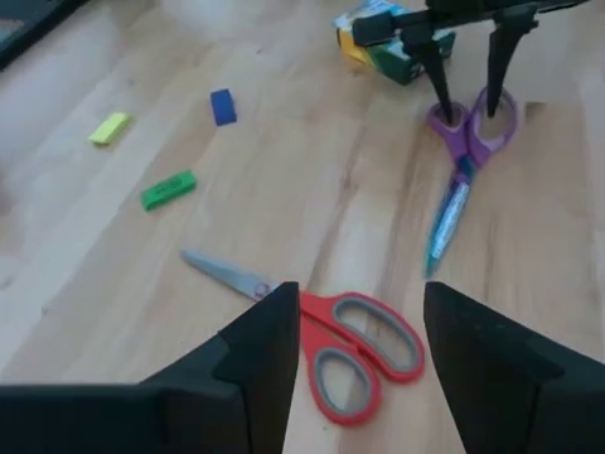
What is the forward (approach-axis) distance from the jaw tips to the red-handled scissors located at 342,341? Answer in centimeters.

Estimated 12.4 cm.

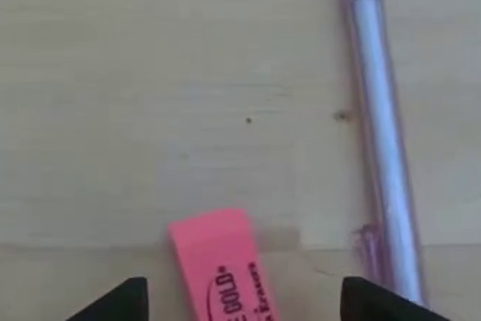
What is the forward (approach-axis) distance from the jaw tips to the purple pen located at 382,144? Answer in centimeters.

Estimated 2.9 cm.

